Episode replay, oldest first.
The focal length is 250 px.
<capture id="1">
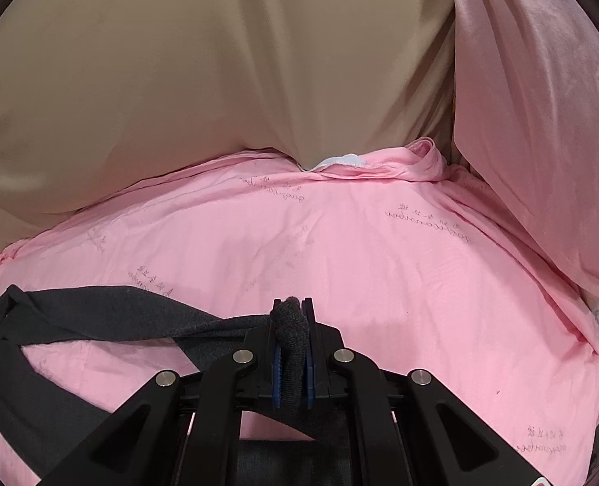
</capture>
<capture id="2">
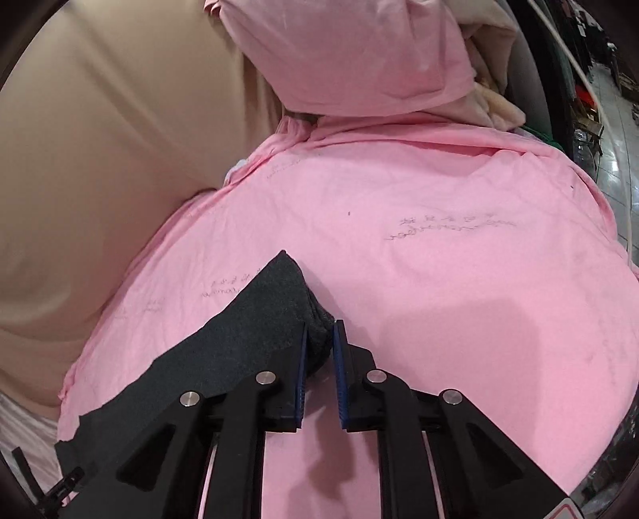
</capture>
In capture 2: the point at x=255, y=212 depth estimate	317 mm
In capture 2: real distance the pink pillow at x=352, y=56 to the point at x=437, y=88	98 mm
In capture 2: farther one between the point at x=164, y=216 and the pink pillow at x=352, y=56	The point at x=164, y=216
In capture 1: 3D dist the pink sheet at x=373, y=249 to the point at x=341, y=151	160 mm
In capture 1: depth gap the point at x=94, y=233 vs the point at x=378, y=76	74 mm
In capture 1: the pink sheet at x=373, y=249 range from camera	244 mm
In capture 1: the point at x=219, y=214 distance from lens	297 mm
